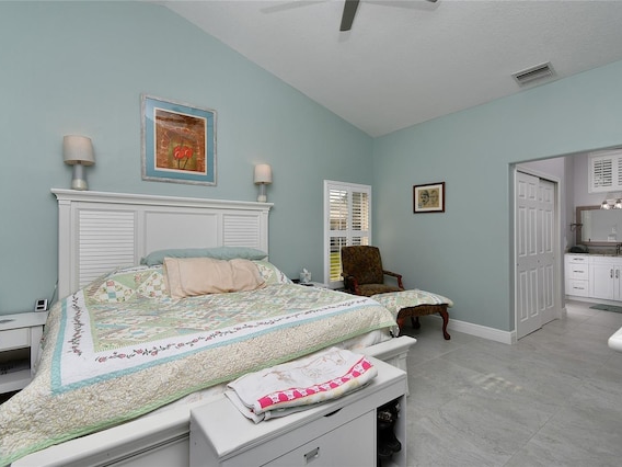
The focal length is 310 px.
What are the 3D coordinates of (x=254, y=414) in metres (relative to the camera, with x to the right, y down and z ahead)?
(-0.21, 0.67, 1.14)

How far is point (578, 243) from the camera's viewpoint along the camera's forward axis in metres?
5.81

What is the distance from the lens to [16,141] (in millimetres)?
2600

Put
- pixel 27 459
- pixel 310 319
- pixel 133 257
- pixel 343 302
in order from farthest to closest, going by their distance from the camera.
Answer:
pixel 133 257
pixel 343 302
pixel 310 319
pixel 27 459

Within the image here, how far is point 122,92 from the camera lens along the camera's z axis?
118 inches

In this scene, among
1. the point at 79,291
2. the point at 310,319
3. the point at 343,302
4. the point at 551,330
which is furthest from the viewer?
the point at 551,330

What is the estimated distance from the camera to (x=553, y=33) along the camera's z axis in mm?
2456

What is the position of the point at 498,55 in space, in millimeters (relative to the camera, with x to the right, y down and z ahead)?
(1782, -1686, 2805)

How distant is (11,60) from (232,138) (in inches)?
72.2

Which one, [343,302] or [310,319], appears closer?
[310,319]

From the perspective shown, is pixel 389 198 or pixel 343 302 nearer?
pixel 343 302

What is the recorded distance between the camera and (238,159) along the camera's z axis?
3647 mm

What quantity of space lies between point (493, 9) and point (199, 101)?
9.48 feet

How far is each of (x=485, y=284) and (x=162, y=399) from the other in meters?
3.54

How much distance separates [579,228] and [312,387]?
23.1 ft

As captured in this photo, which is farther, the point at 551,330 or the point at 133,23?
the point at 551,330

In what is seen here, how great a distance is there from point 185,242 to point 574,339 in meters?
4.59

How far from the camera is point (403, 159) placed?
14.7 feet

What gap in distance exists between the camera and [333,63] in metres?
3.45

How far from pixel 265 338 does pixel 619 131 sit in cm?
350

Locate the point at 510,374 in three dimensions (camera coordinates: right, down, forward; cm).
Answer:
(179, 125, 264)

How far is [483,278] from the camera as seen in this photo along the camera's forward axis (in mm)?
3574

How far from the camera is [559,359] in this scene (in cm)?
293
